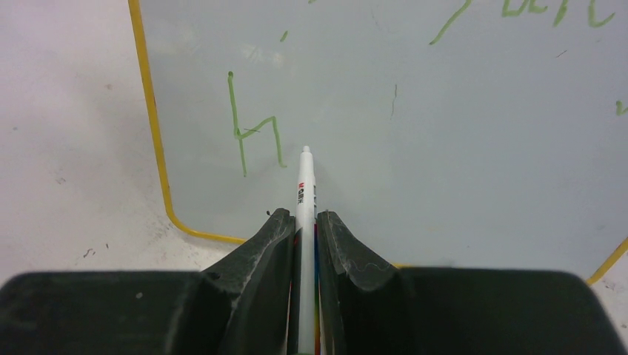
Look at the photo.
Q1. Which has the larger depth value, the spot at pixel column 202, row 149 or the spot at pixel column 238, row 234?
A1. The spot at pixel column 238, row 234, it's more distant.

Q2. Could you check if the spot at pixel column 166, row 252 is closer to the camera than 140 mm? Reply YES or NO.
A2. NO

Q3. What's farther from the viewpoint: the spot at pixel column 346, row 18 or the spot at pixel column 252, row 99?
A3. The spot at pixel column 252, row 99 lies farther out.

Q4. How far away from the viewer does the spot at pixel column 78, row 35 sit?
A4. I'd estimate 392 mm.

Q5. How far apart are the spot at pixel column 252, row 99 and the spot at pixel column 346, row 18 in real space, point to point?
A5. That's roughly 73 mm.

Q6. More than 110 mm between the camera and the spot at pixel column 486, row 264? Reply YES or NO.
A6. YES

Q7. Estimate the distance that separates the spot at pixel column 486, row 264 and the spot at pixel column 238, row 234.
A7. Somewhere around 204 mm.

